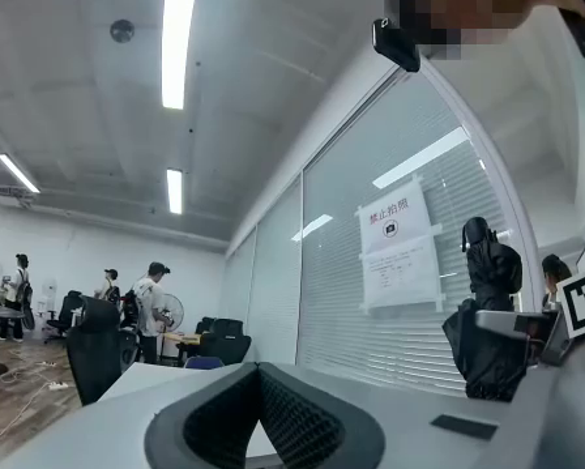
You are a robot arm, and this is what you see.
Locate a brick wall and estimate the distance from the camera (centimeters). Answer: I can't find the brick wall in this picture.
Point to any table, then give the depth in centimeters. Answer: (136,376), 69.6 cm
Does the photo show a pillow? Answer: no
